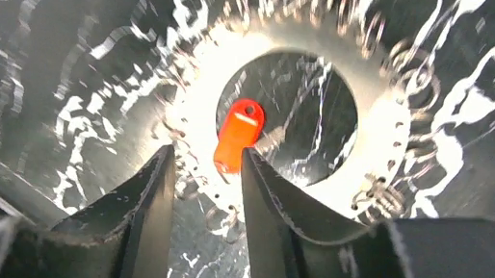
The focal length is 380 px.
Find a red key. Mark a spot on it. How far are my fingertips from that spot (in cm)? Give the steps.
Where the fingertips would meet: pixel (207, 155), depth ≈ 14.9 cm
Red key: pixel (238, 132), depth ≈ 23.5 cm
Ahead = object depth - fingertip depth = 23.5 - 14.9 = 8.6 cm
Right of the fingertips ≈ 1.8 cm
Down from the fingertips ≈ -0.3 cm
Straight-line distance = √(ahead² + right² + down²) = √(8.6² + 1.8² + (-0.3)²) = 8.8 cm
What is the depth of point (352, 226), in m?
0.07
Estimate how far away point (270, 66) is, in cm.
23.2
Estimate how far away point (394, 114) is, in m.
0.21
